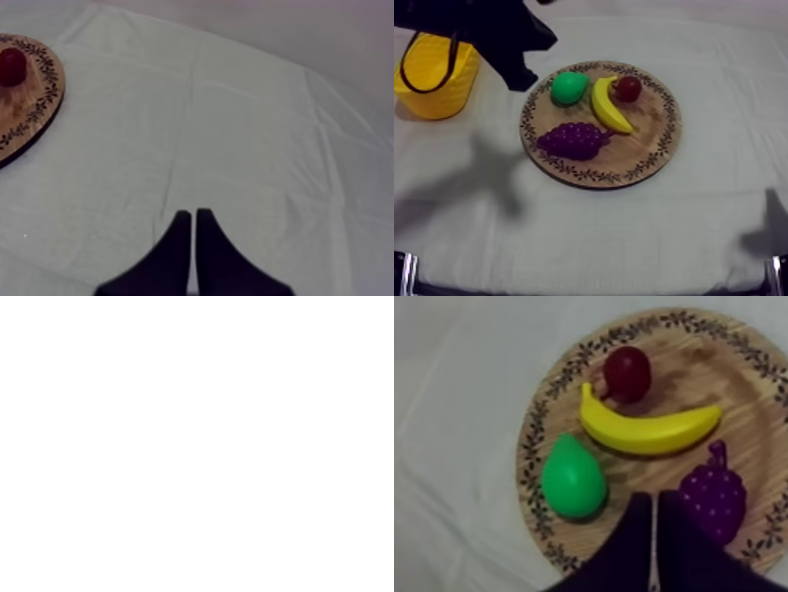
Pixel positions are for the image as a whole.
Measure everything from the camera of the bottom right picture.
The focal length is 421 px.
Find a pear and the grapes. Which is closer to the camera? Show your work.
Pear: pixel (573, 478), depth ≈ 38.7 cm
Grapes: pixel (713, 501), depth ≈ 34.8 cm
Comparison: 34.8 < 38.7
Answer: grapes
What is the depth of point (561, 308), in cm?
54.1
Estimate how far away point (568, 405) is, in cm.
47.7
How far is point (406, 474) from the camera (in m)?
0.524
